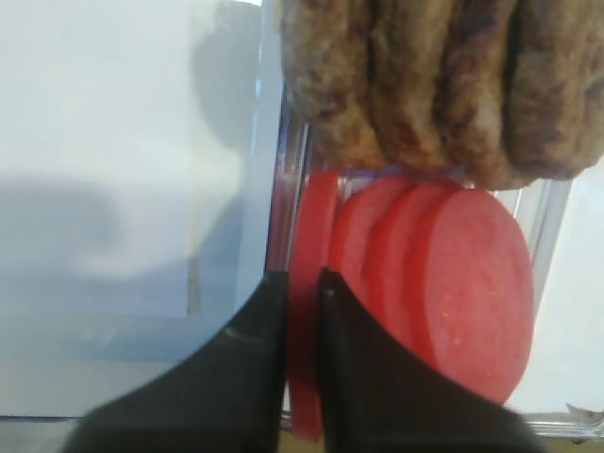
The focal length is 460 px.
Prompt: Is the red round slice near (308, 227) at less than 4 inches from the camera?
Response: Nope

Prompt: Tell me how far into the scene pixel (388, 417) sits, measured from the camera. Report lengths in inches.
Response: 2.2 inches

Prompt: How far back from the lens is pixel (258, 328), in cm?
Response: 8.7 centimeters

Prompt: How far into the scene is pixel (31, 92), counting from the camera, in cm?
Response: 16.1 centimeters

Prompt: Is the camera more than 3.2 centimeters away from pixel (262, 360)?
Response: Yep

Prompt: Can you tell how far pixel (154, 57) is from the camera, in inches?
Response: 6.5 inches

